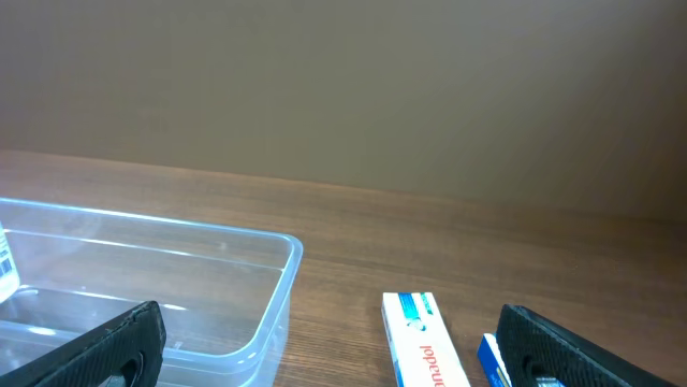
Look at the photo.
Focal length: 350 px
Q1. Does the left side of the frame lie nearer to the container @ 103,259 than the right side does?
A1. yes

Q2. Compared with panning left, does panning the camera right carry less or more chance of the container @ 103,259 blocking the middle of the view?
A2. less

